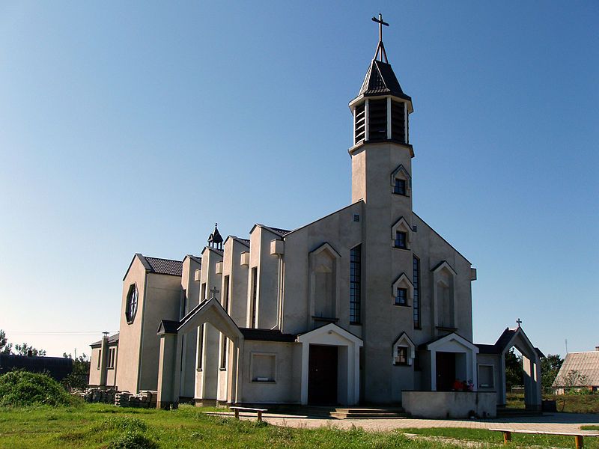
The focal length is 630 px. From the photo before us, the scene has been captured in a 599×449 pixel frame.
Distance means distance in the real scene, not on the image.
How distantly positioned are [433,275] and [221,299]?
11368mm

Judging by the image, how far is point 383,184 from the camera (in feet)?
102

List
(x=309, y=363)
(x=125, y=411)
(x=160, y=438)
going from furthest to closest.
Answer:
(x=309, y=363) > (x=125, y=411) > (x=160, y=438)

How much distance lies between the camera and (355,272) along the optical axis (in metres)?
30.6

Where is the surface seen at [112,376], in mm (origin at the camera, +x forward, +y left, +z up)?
(43500, 12991, -10595)

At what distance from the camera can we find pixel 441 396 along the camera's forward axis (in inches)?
986

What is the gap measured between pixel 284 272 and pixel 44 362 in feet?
181

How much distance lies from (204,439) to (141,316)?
80.0ft

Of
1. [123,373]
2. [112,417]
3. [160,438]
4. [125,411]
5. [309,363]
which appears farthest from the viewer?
[123,373]

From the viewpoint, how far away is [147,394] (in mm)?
27078

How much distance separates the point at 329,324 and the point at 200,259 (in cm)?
1374

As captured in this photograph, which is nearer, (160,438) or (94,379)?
(160,438)

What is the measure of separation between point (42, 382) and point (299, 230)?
12859 mm

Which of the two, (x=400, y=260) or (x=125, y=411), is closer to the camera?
(x=125, y=411)

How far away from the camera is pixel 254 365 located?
1071 inches

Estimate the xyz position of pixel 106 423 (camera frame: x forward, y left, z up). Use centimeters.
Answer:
(1694, 522, -538)

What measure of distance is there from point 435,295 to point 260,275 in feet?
31.3

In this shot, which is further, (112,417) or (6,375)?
(6,375)

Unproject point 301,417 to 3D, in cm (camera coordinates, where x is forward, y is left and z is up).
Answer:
(2417, -7, -745)

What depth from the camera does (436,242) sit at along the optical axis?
33.4 meters

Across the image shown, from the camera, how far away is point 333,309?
96.5 ft

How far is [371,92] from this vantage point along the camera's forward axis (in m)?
31.9

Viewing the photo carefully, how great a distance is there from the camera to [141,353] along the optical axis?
38.0 metres
